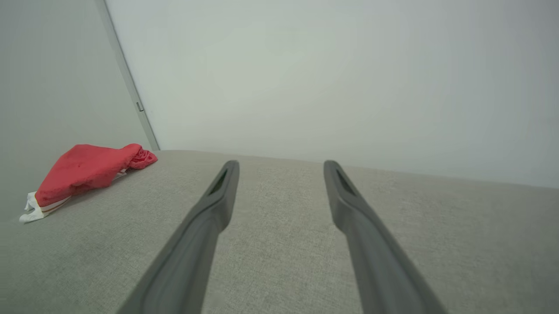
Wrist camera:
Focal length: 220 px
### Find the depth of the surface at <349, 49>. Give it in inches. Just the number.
19.2

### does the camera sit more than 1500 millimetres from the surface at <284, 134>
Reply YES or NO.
NO.

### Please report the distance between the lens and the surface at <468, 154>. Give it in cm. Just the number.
47.2

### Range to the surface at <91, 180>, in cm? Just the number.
40.4

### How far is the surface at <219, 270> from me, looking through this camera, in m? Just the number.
0.234

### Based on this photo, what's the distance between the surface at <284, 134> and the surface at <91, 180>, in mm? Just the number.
469

